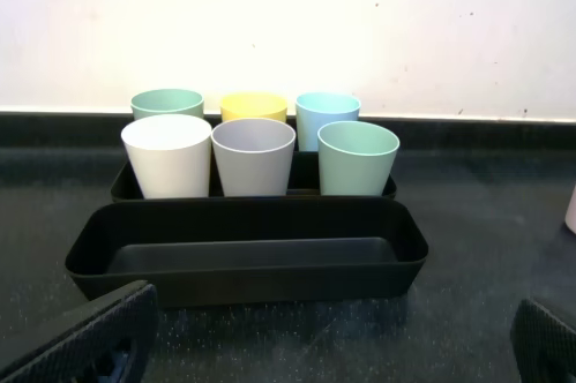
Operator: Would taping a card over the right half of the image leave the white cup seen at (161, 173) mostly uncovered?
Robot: yes
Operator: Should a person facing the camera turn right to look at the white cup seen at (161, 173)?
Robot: yes
